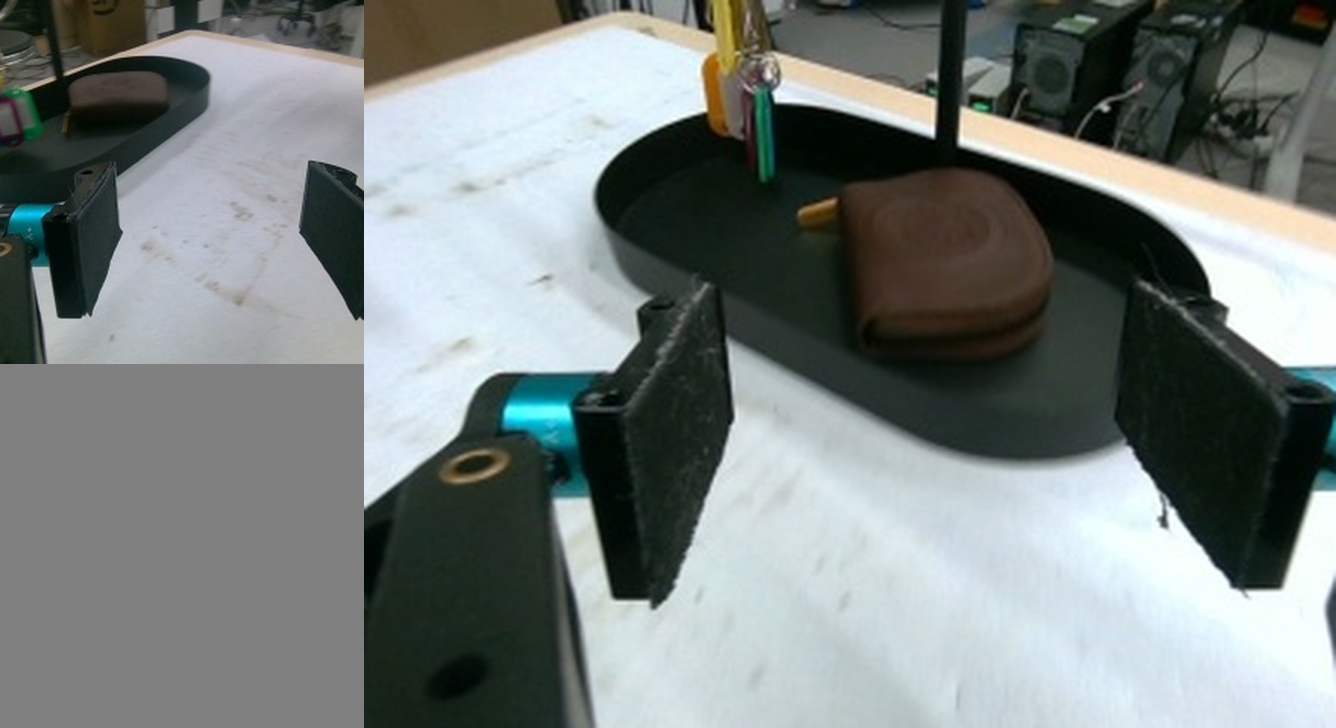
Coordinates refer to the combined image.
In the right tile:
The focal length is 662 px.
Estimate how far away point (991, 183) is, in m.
0.309
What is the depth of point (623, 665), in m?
0.185
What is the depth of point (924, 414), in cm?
22.9
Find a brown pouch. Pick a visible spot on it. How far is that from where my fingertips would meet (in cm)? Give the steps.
Where the fingertips would meet: at (922, 414), depth ≈ 11.2 cm
Brown pouch: at (948, 263), depth ≈ 26.5 cm
Ahead = object depth - fingertip depth = 26.5 - 11.2 = 15.3 cm
Right of the fingertips ≈ 2.3 cm
Down from the fingertips ≈ -5.0 cm
Straight-line distance = √(ahead² + right² + down²) = √(15.3² + 2.3² + (-5.0)²) = 16.3 cm
